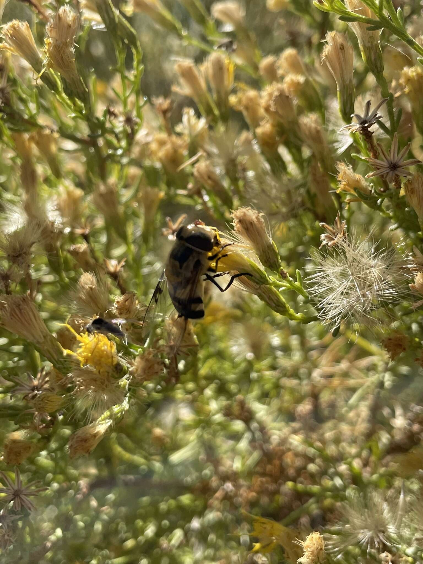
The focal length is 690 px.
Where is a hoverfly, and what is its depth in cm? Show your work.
Pixel: (192, 271)
Endpoints: (176, 348), (206, 226)
Size in pixels = √((206 - 176)² + (348 - 226)²) = 126 px
Physical size ≈ 1.5 cm
Depth = focal length × physical size / size in pixels = 690 × 1.5 / 126 = 8.2 cm
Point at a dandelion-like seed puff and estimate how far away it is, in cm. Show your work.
Pixel: (356, 281)
Endpoints: (310, 294), (404, 265)
Size in pixels = √((404 - 310)² + (294 - 265)²) = 98 px
Physical size ≈ 1.1 cm
Depth = focal length × physical size / size in pixels = 690 × 1.1 / 98 = 7.7 cm
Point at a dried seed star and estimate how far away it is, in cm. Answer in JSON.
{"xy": [365, 118], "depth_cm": 7.1}
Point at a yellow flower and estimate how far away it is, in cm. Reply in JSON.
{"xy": [96, 351], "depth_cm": 7.3}
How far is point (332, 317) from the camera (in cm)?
7.5
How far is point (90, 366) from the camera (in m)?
0.073
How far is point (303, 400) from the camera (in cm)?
11.1
